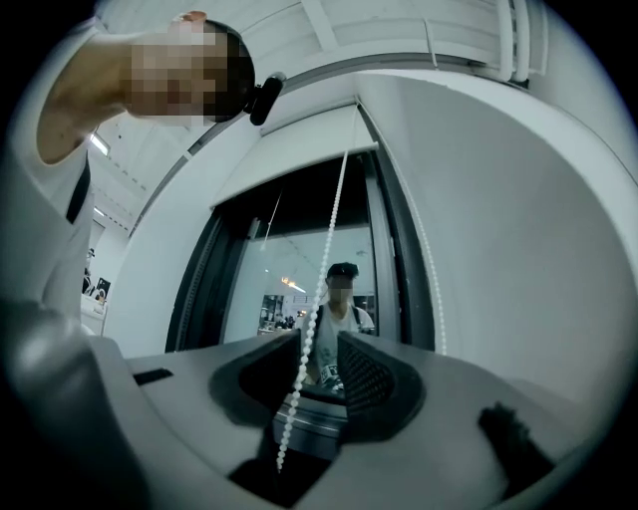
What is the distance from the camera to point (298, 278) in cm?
58.7

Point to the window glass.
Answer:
(280, 259)

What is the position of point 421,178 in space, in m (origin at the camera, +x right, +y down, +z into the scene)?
(0.148, -0.113, 0.182)

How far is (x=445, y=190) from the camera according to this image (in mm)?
121

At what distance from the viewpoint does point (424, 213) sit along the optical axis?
196 millimetres

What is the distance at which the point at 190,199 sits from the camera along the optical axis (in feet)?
1.69

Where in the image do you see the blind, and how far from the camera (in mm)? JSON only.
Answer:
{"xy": [299, 160], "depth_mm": 481}

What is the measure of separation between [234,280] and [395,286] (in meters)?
0.70

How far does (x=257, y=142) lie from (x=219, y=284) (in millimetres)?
975

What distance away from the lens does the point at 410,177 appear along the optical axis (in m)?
0.23

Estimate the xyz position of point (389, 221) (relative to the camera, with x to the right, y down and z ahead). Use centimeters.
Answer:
(16.1, -8.0, 32.8)

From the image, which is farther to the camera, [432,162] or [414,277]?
[414,277]

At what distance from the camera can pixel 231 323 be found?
596 millimetres

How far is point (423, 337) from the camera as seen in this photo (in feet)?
0.57

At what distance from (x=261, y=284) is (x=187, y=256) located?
338mm

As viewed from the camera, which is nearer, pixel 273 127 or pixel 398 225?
pixel 398 225

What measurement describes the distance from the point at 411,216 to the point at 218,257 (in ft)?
2.39

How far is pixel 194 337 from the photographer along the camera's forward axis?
44.8cm
